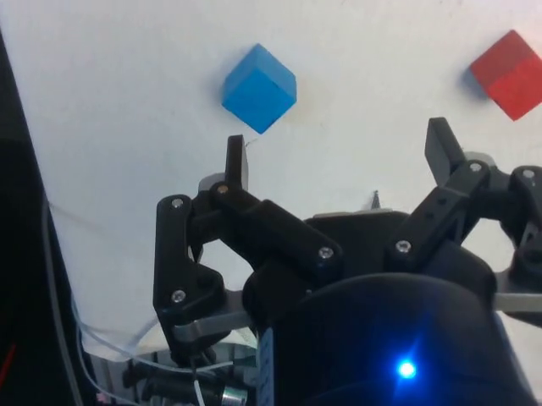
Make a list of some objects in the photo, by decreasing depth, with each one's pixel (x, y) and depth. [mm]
- blue cube: [260, 89], 449 mm
- red cube: [510, 72], 440 mm

